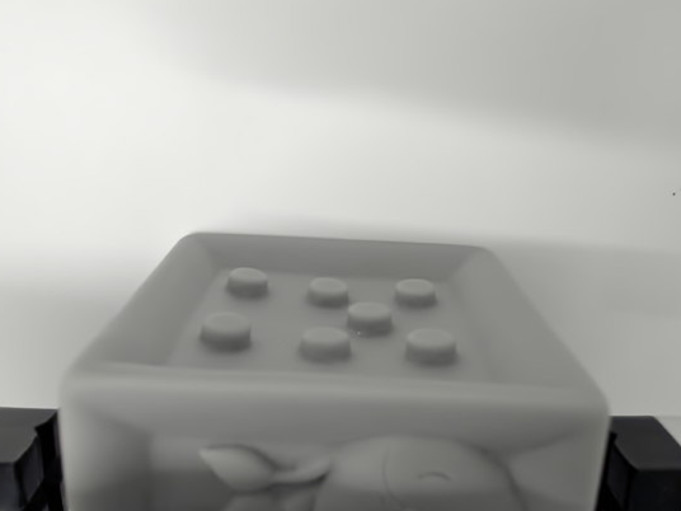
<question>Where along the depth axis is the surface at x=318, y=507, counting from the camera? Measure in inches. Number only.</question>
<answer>2.8</answer>
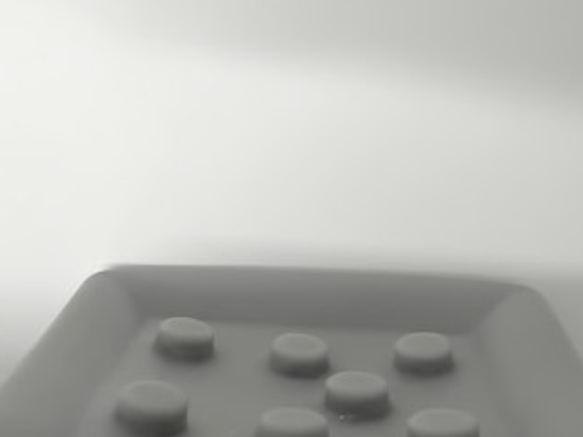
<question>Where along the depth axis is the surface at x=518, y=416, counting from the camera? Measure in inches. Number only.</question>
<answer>3.4</answer>
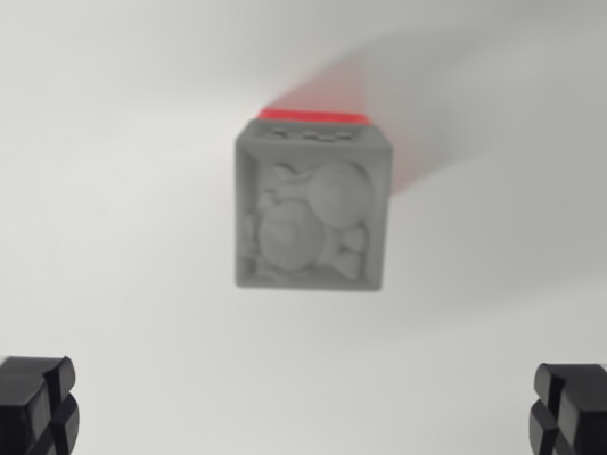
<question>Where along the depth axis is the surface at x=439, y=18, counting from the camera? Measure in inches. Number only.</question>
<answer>11.2</answer>
